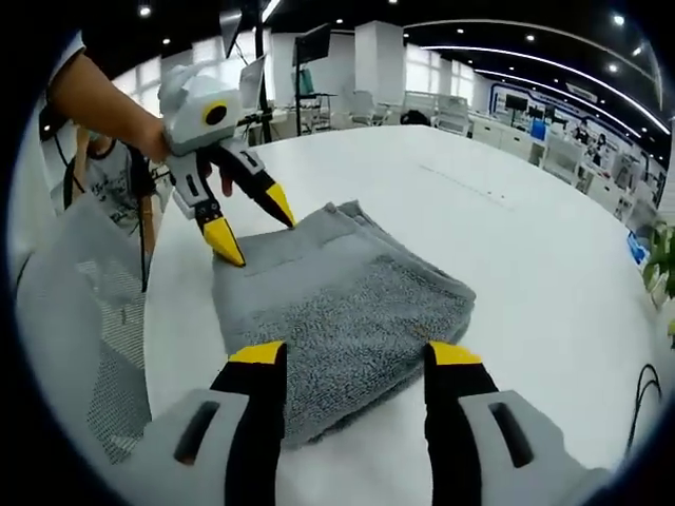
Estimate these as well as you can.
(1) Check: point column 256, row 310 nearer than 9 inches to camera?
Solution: Yes.
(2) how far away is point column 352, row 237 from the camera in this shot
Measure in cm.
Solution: 21.2 centimetres.
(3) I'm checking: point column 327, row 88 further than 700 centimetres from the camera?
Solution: No.
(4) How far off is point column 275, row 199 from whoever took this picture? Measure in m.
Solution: 0.223 metres.
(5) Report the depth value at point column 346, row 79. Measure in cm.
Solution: 401.0 centimetres.
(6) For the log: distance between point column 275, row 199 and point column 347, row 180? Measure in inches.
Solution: 8.4 inches.
